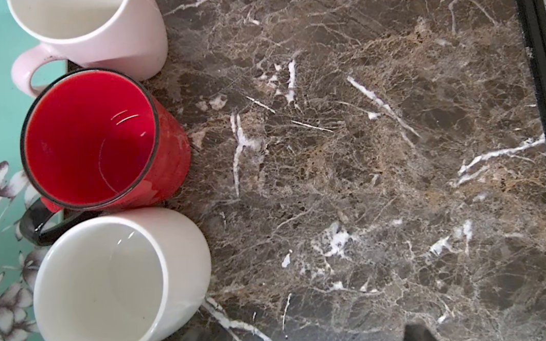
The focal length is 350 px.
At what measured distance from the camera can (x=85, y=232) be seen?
0.229 m

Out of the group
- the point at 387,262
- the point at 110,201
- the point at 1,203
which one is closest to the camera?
the point at 110,201

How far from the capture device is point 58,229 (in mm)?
246

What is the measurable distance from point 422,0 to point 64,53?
31.0 cm

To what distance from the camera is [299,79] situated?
322 mm

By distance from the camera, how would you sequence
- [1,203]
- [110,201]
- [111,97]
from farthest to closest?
[1,203]
[111,97]
[110,201]

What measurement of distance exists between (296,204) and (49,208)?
0.585 feet

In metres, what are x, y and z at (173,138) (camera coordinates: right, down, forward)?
(-0.072, -0.023, 0.264)

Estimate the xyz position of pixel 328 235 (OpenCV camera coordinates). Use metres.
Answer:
(0.050, 0.053, 0.303)

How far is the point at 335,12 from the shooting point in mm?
327

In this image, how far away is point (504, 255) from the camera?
0.290m

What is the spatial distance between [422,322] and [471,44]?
24.5 cm

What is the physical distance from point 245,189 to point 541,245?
26.7 centimetres

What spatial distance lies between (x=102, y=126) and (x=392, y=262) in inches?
10.40

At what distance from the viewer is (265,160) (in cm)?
31.5

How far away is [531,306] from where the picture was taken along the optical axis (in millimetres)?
284

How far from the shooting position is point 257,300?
301 mm

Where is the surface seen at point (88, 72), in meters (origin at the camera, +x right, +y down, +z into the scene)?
(-0.122, -0.062, 0.243)

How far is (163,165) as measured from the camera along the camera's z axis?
24.9 centimetres

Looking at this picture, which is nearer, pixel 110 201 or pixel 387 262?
pixel 110 201

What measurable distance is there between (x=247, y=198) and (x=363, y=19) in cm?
19.5

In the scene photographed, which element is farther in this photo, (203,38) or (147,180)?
(203,38)

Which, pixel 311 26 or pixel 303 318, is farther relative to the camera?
pixel 311 26
